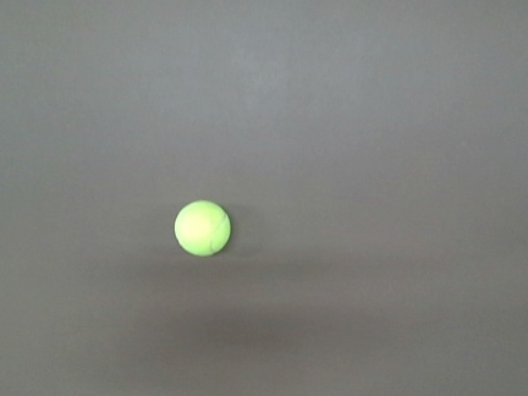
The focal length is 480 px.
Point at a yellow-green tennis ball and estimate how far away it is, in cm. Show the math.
Pixel: (201, 221)
Edge pixels: (175, 228), (230, 228)
Size in the image = 230 − 175 = 55 px
Real size ≈ 6.4 cm
Distance = focal length × real size / size in the image = 480 × 6.4 / 55 = 55.9 cm
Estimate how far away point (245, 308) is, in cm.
61.8
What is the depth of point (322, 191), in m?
0.593
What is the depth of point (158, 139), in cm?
58.0
